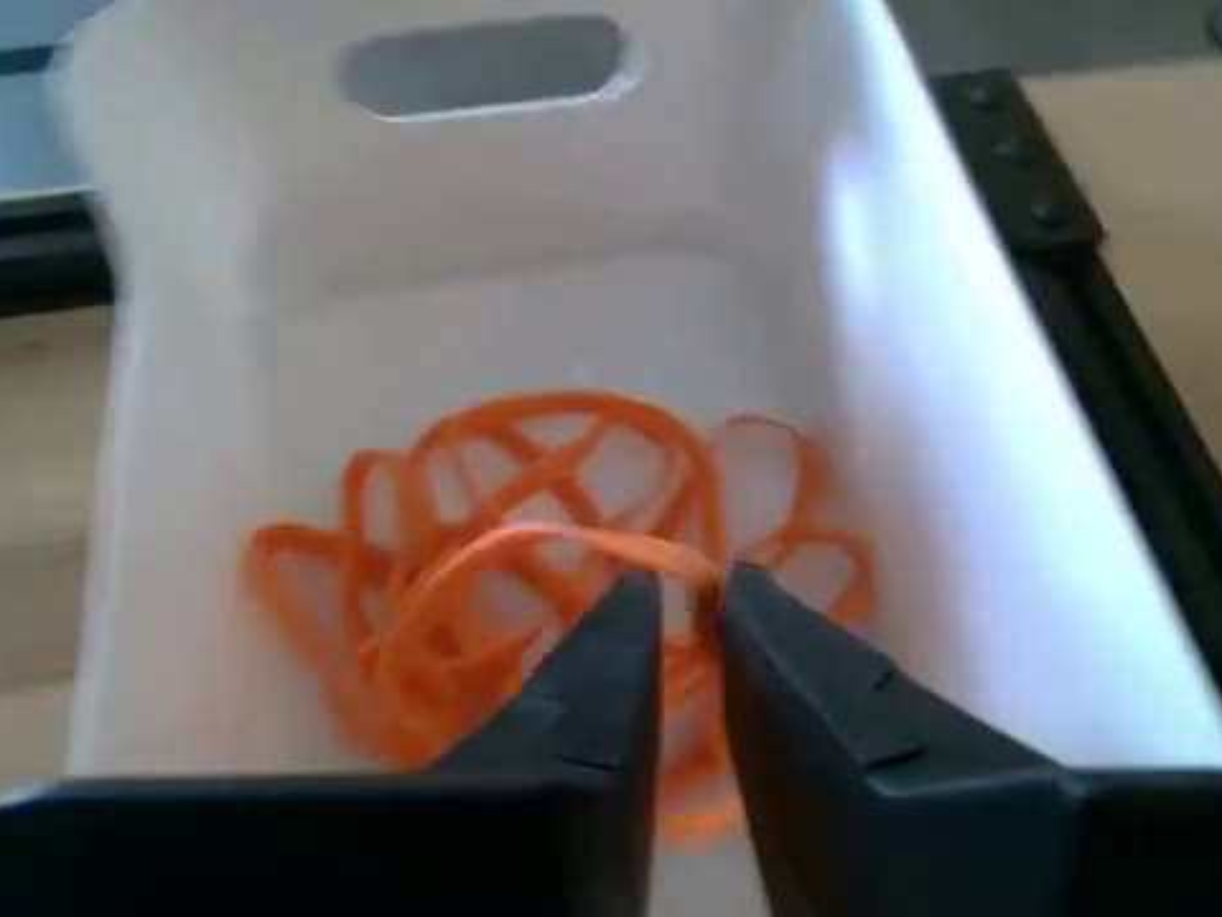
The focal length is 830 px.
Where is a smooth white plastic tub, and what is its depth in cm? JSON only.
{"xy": [696, 240], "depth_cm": 20.1}
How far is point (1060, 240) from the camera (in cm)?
19.3
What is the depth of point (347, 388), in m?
0.196
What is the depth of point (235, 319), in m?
0.178
